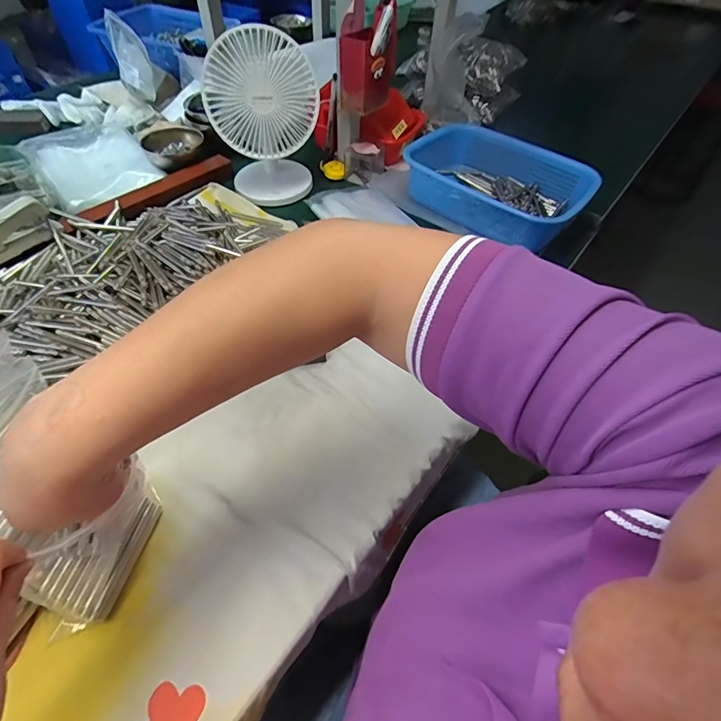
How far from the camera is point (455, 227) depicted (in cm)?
69.9

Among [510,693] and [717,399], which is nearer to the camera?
[717,399]

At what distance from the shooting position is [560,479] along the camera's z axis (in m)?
0.21

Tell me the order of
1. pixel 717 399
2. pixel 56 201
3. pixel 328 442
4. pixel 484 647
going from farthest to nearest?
pixel 56 201 → pixel 328 442 → pixel 484 647 → pixel 717 399

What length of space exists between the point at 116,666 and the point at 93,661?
0.02m

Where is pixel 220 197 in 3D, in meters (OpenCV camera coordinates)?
(-0.247, -0.288, 0.748)

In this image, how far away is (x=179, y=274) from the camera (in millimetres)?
587

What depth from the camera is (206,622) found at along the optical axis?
13.63 inches

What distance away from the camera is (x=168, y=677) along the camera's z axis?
32.2 cm

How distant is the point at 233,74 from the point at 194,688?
2.425ft

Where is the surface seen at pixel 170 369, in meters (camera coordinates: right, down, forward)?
(-0.097, 0.005, 0.217)

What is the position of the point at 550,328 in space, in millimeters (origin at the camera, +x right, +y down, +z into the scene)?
(88, -15, 196)

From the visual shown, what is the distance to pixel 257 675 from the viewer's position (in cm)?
32.4

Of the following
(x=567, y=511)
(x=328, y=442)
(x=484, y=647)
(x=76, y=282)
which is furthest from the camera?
(x=76, y=282)

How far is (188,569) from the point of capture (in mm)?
369

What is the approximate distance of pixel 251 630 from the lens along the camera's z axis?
1.125ft

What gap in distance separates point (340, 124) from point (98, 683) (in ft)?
2.72

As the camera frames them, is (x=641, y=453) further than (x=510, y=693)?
No

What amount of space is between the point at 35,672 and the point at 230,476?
19.6 cm

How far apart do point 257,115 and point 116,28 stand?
0.53m

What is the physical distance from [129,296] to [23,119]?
2.181 feet

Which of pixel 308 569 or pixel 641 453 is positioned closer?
pixel 641 453

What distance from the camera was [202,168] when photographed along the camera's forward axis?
2.663 ft
